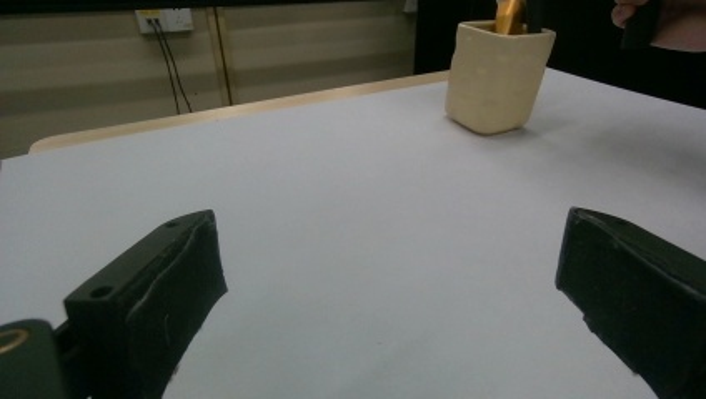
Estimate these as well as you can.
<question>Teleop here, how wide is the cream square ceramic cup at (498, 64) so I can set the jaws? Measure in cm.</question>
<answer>The cream square ceramic cup at (498, 64): about 9.7 centimeters.</answer>
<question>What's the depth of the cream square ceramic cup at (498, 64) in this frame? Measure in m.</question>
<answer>Roughly 0.365 meters from the viewpoint.</answer>
